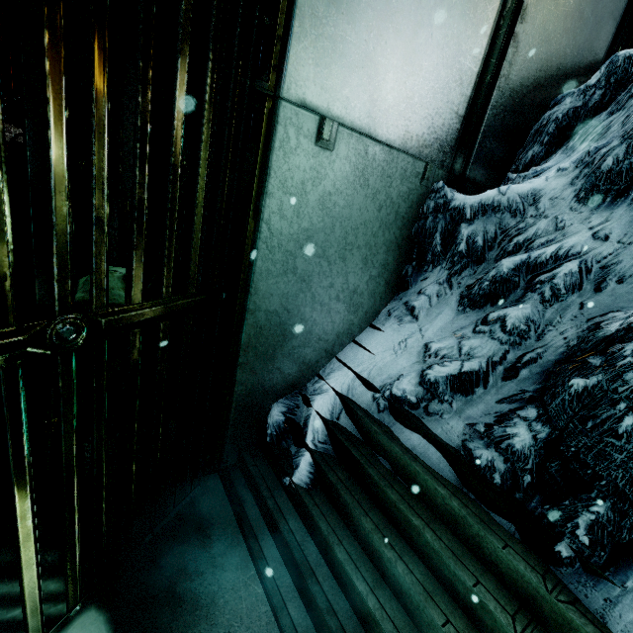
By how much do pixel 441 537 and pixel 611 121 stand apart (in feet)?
9.18

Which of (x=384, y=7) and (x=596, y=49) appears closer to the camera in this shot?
(x=384, y=7)

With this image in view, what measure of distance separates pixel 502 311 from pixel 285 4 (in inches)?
79.4

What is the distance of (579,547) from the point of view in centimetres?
134

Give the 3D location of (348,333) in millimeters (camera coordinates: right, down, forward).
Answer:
(274, 148, 2701)

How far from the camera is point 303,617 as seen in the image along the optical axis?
1.68 metres

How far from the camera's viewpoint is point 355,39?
1817 mm

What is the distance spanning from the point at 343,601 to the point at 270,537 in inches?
23.2

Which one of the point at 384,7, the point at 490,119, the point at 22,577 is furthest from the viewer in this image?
the point at 490,119

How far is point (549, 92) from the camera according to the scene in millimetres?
2918

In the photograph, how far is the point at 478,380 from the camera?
190 cm

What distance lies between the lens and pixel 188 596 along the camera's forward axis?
1.70 meters

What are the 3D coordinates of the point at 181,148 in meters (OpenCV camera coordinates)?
(-0.54, -0.66, 1.25)

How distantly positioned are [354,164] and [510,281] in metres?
1.26

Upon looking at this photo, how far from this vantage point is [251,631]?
1.62 metres

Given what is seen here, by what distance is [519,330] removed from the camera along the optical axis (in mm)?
1844

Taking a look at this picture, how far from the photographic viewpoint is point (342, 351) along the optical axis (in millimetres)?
2723

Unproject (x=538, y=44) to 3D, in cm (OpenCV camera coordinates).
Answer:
(183, -225, 261)

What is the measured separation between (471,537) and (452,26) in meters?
3.10

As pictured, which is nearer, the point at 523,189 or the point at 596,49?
the point at 523,189

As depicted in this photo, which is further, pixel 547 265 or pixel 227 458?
pixel 227 458

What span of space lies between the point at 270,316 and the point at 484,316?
4.61ft

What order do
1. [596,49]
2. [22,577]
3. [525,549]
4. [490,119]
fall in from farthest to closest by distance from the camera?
[596,49], [490,119], [525,549], [22,577]
